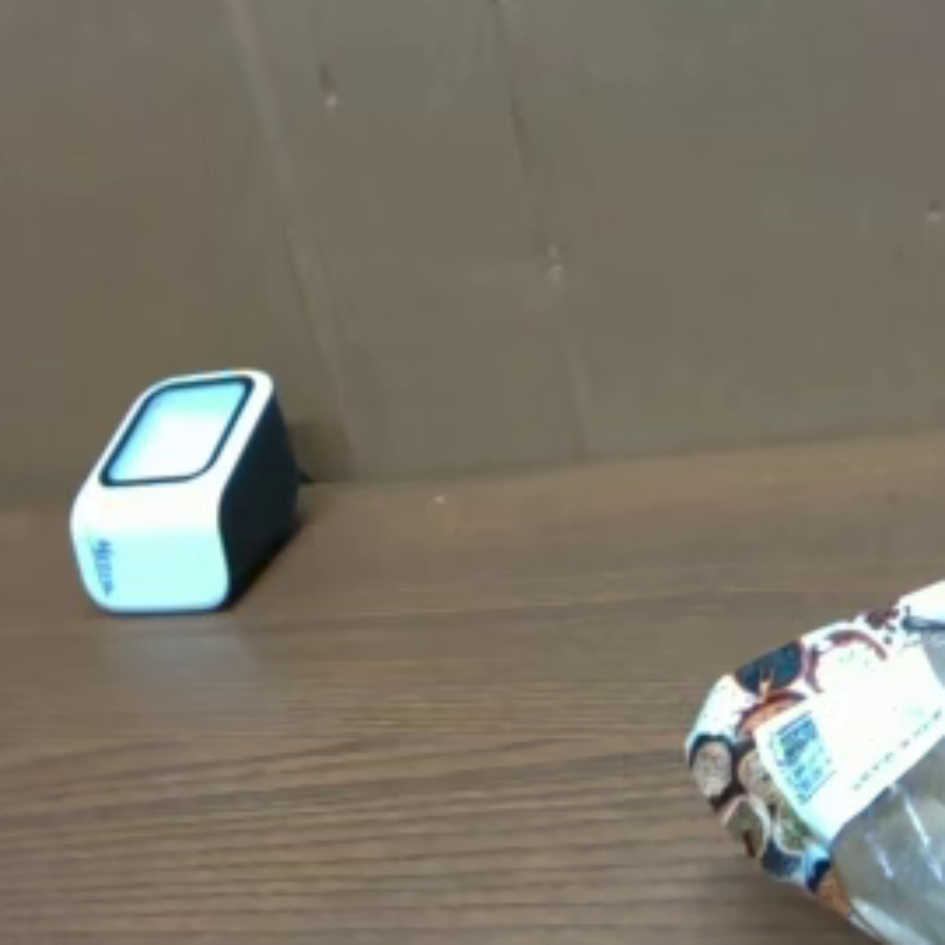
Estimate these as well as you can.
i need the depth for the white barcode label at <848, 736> 27.6 centimetres
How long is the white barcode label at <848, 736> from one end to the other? 4.7 centimetres
